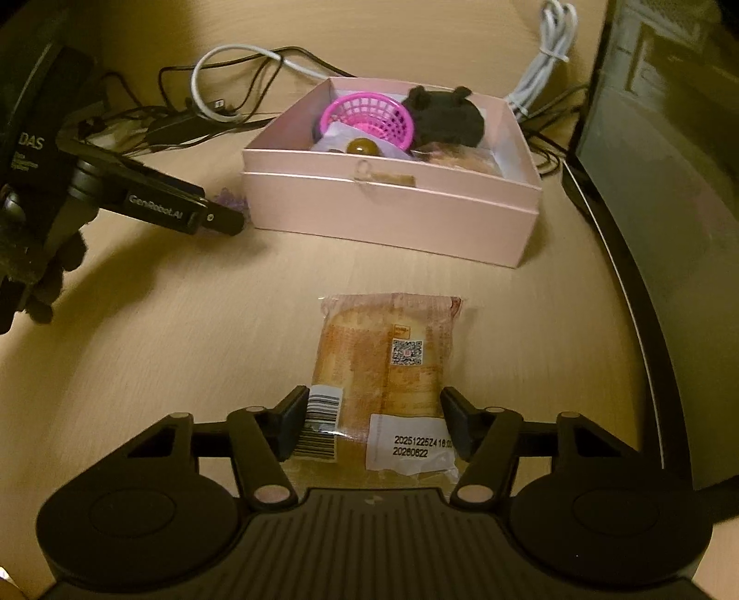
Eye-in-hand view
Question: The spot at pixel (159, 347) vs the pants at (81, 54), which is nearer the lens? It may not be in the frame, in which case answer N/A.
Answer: N/A

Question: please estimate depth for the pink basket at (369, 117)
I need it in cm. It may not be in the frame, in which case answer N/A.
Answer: Its depth is about 29.9 centimetres.

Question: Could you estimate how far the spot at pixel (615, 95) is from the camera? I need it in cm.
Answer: Roughly 20.7 centimetres.

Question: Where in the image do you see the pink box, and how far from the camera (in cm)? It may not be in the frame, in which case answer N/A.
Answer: (393, 213), 21.7 centimetres

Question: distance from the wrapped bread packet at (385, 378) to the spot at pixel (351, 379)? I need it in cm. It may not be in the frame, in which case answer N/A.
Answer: Roughly 1.3 centimetres.

